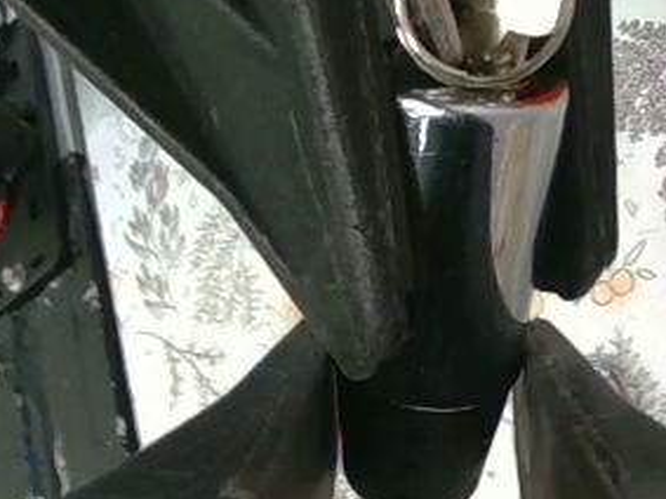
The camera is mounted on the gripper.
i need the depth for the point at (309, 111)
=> Around 10.7 cm.
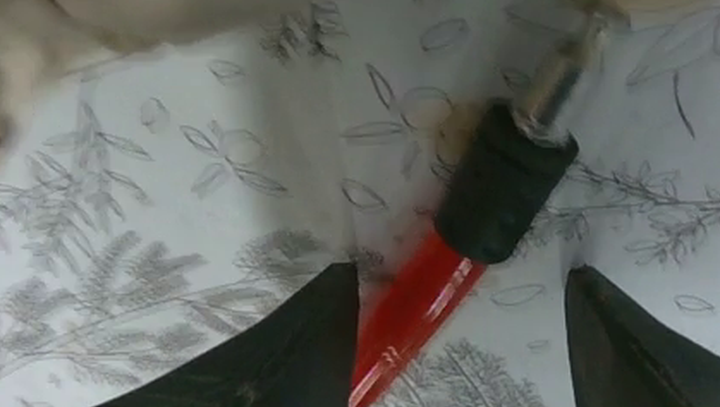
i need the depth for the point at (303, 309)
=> Around 11.6 cm.
